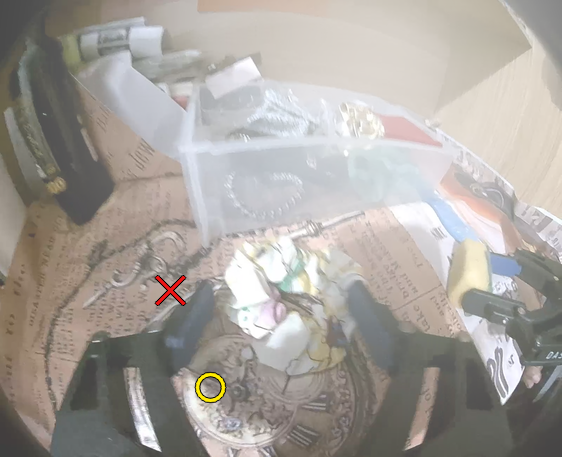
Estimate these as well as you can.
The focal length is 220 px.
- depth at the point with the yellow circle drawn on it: 8 cm.
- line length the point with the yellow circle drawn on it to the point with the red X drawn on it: 7 cm.
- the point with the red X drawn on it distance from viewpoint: 12 cm.
